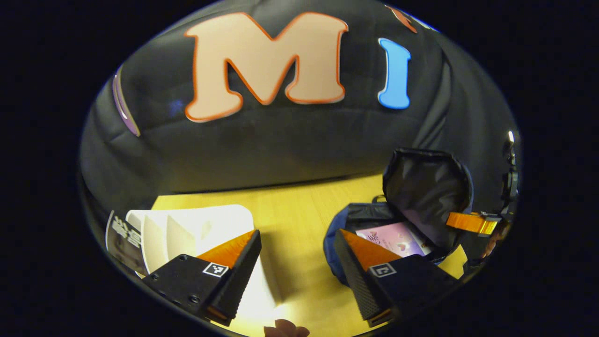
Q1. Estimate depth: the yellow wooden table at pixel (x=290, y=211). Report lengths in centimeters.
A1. 44.3

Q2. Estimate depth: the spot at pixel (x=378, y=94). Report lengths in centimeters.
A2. 32.0

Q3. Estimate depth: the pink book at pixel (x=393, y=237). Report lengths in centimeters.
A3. 28.9

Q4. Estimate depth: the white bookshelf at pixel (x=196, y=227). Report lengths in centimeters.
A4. 23.5

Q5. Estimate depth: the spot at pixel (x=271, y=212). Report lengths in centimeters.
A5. 43.3

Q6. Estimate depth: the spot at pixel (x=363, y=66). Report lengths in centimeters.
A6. 25.5

